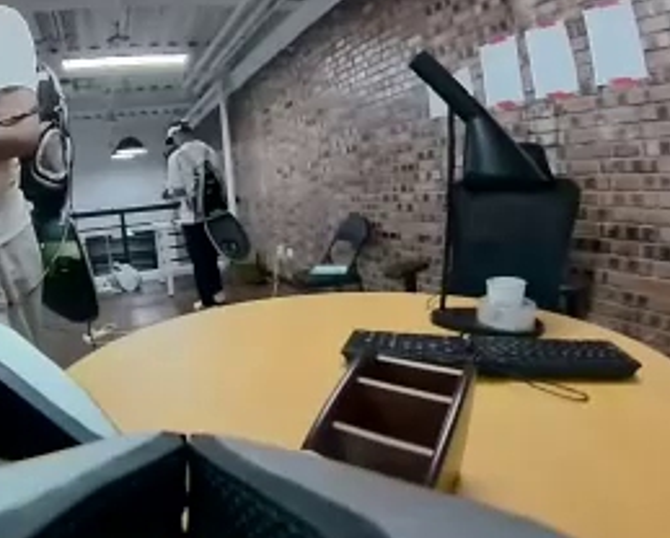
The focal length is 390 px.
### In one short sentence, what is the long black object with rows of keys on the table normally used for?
It is used for typing text and commands into a computer.

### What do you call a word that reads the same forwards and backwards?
A palindrome

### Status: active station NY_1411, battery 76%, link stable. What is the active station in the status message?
NY_1411

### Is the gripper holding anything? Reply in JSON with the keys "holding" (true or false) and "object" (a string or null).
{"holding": false, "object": null}

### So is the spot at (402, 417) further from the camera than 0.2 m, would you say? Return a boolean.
True

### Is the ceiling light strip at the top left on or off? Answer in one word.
On

